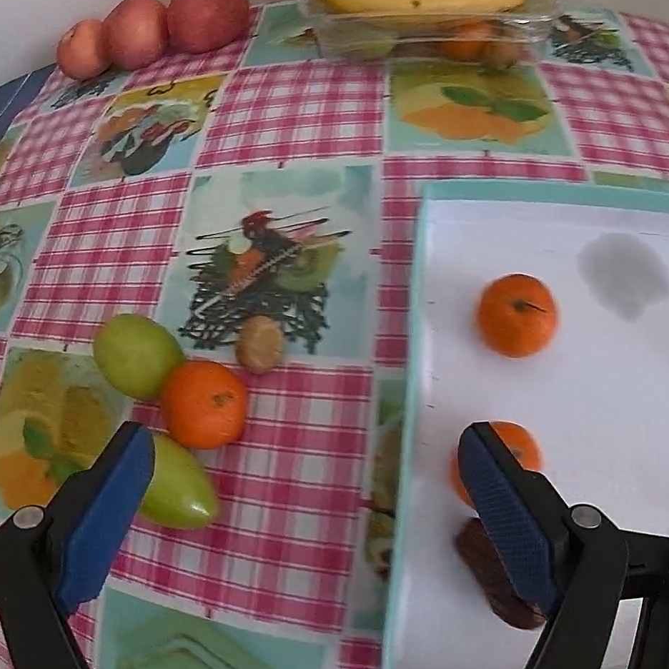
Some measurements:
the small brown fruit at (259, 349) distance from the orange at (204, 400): 35 millimeters
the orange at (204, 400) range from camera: 177 millimeters
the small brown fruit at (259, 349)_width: 21 millimeters
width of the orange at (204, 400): 38 millimeters
